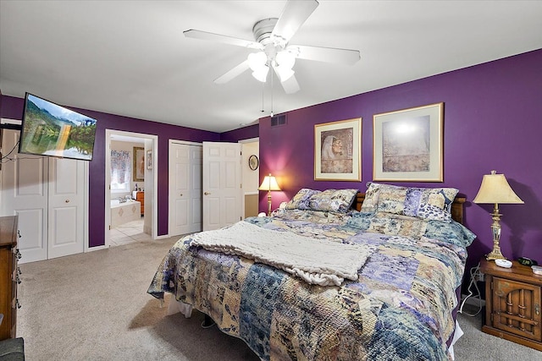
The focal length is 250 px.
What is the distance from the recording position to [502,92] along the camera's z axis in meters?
2.32

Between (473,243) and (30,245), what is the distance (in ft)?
18.2

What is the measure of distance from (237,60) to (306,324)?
2.22m

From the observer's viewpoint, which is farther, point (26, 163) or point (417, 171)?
point (26, 163)

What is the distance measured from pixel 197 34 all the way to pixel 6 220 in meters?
2.22

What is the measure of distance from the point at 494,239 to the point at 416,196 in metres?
0.69

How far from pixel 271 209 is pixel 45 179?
344cm

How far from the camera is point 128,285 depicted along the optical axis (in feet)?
9.18

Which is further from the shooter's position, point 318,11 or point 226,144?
point 226,144

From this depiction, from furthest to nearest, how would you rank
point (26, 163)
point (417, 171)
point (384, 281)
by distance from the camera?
point (26, 163) > point (417, 171) > point (384, 281)

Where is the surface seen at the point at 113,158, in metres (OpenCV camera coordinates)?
(-4.69, -0.65, 7.36)

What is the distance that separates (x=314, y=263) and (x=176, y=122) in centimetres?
433

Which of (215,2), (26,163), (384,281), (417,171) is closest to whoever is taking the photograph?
(384,281)

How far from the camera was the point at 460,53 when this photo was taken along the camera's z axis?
222cm

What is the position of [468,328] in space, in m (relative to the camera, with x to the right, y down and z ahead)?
(1.63, 1.22, 2.05)

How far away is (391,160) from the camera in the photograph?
2.98 metres

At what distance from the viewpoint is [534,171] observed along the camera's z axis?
85.4 inches

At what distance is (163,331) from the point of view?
1967mm

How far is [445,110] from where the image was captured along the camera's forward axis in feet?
8.63

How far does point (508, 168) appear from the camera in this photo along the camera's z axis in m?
2.29

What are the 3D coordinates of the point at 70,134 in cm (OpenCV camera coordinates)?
(-240, -56, 297)

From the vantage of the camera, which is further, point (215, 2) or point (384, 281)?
point (215, 2)

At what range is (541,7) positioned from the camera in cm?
162
